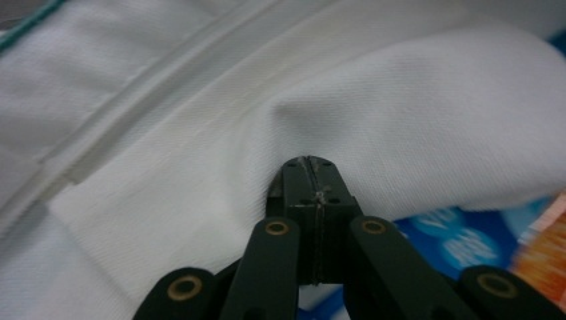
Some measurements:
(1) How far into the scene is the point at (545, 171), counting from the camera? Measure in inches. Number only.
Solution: 3.2
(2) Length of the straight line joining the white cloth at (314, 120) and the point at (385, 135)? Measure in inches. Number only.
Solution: 1.0
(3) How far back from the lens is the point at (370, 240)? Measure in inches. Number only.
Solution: 2.6
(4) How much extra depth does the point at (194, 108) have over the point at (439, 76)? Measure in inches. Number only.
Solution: 1.7
